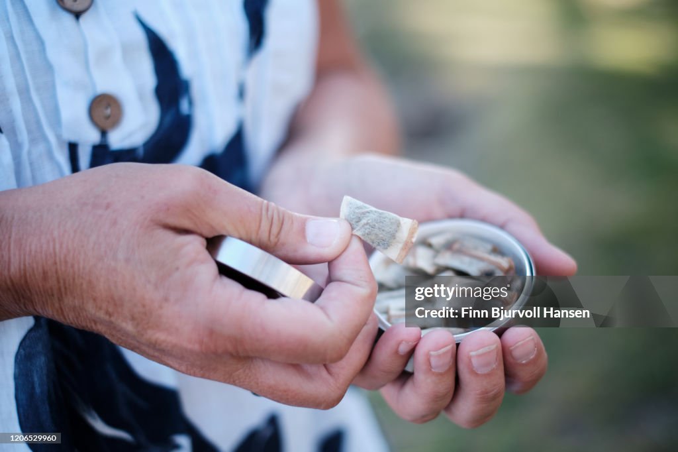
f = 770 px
Q: To pick up the metal snus tin at (452, 260), how wide is it across? Answer in cm.
A: about 7.1 cm
Q: From the camera's point of view, which is nearer: the silver tin lid at (261, 270) or the metal snus tin at (452, 260)?
A: the silver tin lid
